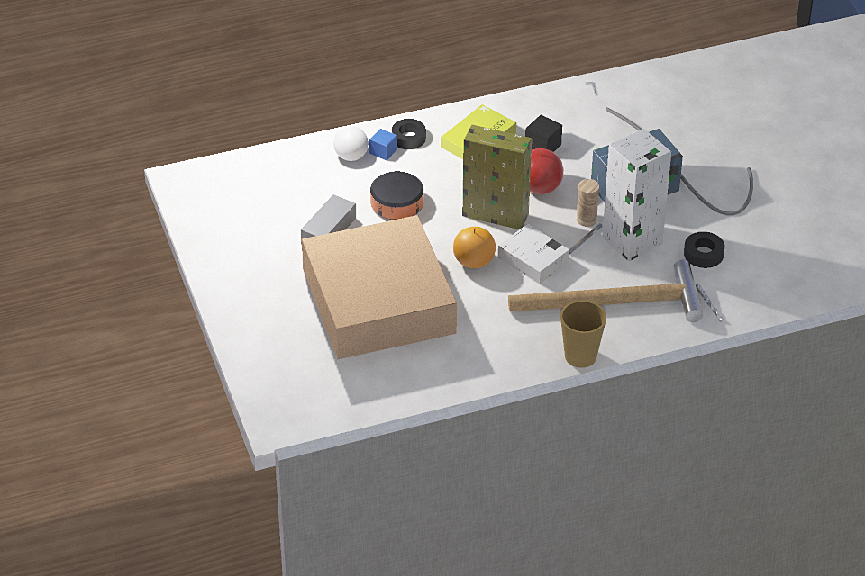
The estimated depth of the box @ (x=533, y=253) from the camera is 12.1 feet.
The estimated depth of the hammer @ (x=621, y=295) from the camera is 11.9 feet.
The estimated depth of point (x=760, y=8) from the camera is 18.1 feet.
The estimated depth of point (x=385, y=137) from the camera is 12.7 feet.
